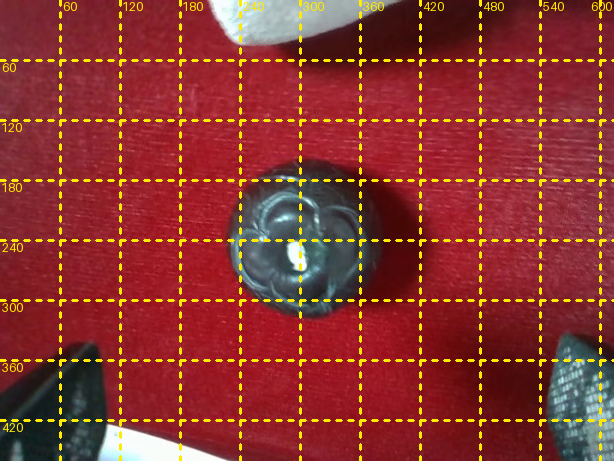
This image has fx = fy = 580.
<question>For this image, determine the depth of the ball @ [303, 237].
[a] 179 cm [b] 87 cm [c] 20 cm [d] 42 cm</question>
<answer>c</answer>
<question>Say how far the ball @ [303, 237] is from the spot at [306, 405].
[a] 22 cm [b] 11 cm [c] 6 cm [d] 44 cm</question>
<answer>b</answer>
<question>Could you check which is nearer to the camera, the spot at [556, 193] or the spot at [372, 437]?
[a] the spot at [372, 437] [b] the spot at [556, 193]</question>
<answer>b</answer>
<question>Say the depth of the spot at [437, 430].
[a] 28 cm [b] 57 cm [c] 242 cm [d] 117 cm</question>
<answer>a</answer>
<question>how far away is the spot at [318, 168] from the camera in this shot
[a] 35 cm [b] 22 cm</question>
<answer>b</answer>
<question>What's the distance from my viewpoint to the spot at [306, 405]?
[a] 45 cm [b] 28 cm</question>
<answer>b</answer>
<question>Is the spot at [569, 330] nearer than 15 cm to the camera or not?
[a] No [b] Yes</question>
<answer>a</answer>
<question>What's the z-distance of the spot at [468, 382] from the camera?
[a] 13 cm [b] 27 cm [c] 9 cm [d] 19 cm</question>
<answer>b</answer>
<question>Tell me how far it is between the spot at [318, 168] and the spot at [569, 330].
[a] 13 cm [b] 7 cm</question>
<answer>a</answer>
